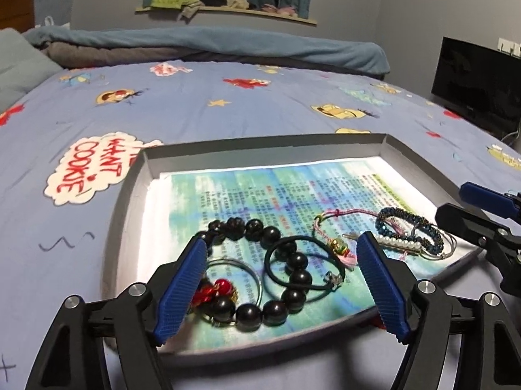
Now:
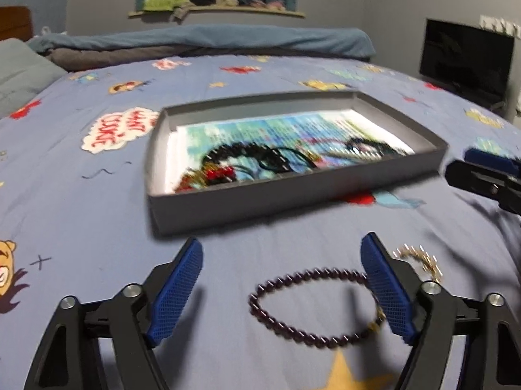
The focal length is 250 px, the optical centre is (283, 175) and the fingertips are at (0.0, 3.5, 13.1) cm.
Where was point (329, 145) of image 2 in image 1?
[356, 221]
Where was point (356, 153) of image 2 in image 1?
[390, 237]
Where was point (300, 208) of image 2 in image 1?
[321, 341]
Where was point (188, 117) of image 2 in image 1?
[174, 162]
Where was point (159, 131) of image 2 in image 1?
[134, 184]
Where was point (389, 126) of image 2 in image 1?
[425, 187]
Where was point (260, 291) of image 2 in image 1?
out of view
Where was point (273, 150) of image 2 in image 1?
[286, 240]
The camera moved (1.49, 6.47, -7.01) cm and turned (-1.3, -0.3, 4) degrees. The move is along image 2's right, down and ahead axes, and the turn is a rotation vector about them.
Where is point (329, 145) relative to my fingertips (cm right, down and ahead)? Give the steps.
In image 1: (356, 221)
Lens distortion: small
Without the rotation = (356, 221) rotated by (1.3, 0.3, -4) degrees = (360, 210)
Parallax in y = 210 - 145 = 65 px
Pixels from centre = 210 - 175 = 35 px
Depth = (focal length * move down - pixels from centre * move ahead) / parallax = (250 * 6.47 - 35 * (-7.01)) / 65 = (1617.5 - (-245.35)) / 65 = 1862.85 / 65 = 28.7 cm
Right of the camera = (x - centre x) * depth / focal length = (329 - 283) * 28.7 / 250 = 5.3 cm
Down from the camera = (y - centre y) * depth / focal length = (145 - 175) * 28.7 / 250 = -3.4 cm
Offset = (right, down, depth) - fingertips = (5.3, -3.4, 28.7) - (0.0, 3.5, 13.1) = (5.3, -6.9, 15.6) cm
If I closed now, would that point be between the fingertips? no
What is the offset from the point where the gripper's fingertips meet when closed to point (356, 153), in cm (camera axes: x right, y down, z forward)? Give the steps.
In image 1: (390, 237)
Lens distortion: large, but it mostly cancels out here
Without the rotation = (390, 237) rotated by (1.3, 0.3, -4) degrees = (395, 224)
Parallax in y = 224 - 153 = 71 px
Pixels from centre = 224 - 175 = 49 px
Depth = (focal length * move down - pixels from centre * move ahead) / parallax = (250 * 6.47 - 49 * (-7.01)) / 71 = (1617.5 - (-343.49)) / 71 = 1960.99 / 71 = 27.6 cm
Right of the camera ~ 8.3 cm
Down from the camera ~ -2.5 cm
Offset = (right, down, depth) - fingertips = (8.3, -2.5, 27.6) - (0.0, 3.5, 13.1) = (8.3, -6.0, 14.5) cm
If I closed now, would that point be between the fingertips? no
